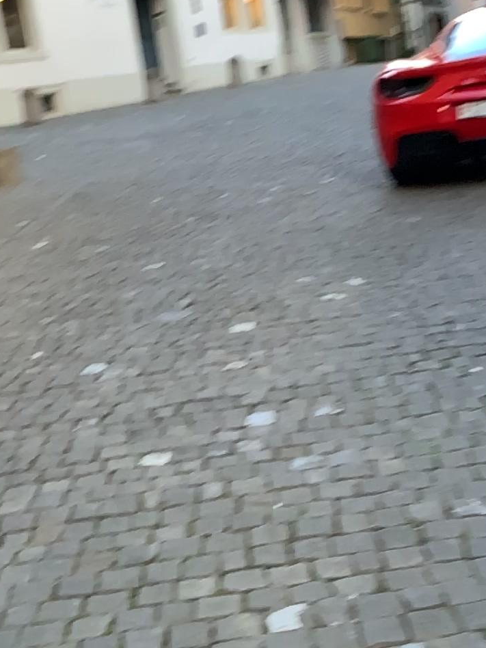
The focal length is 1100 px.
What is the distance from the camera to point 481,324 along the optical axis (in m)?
4.53

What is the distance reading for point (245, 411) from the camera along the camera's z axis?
4.02 m

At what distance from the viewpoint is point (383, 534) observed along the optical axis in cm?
295

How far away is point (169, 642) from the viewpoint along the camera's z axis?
2.59 meters

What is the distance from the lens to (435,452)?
11.2 ft

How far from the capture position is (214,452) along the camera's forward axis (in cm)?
368

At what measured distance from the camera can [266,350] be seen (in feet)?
15.4
